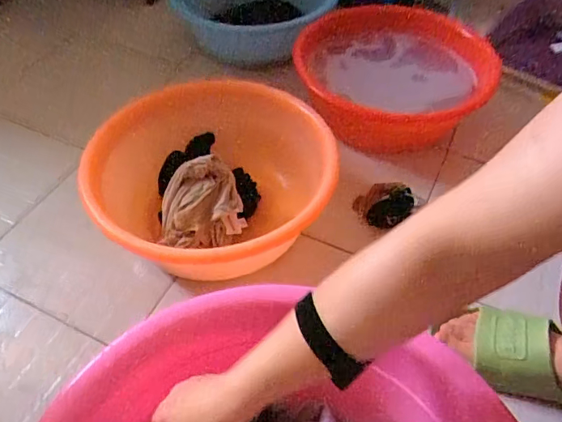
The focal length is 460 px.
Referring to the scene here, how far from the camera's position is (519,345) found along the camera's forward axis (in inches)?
22.70

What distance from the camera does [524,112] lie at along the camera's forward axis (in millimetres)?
1116

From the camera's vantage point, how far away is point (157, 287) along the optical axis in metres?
0.701

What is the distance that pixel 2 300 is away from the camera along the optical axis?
66.4cm

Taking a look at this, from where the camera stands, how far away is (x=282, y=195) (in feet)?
2.587

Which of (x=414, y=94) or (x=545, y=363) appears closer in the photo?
(x=545, y=363)

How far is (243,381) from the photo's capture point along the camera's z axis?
391mm

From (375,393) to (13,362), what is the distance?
1.586 ft

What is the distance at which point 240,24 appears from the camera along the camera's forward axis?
2.999 feet

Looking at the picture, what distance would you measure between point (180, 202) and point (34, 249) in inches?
10.48

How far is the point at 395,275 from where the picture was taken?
1.175 feet

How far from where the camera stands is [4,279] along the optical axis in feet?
2.276

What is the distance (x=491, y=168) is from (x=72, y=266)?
2.031 feet

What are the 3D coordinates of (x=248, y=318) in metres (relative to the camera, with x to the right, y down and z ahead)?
(-0.036, 0.119, 0.503)

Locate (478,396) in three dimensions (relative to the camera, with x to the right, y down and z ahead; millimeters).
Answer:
(187, 176, 438)

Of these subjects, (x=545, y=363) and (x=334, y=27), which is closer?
(x=545, y=363)

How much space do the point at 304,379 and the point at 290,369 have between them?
15 mm

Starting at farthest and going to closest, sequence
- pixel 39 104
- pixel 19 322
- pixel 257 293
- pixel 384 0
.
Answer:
pixel 384 0 → pixel 39 104 → pixel 19 322 → pixel 257 293

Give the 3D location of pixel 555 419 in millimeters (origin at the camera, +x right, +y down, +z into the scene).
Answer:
(344, 263, 582)

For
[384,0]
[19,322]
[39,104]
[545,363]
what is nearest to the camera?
[545,363]

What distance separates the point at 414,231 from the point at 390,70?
2.587 feet
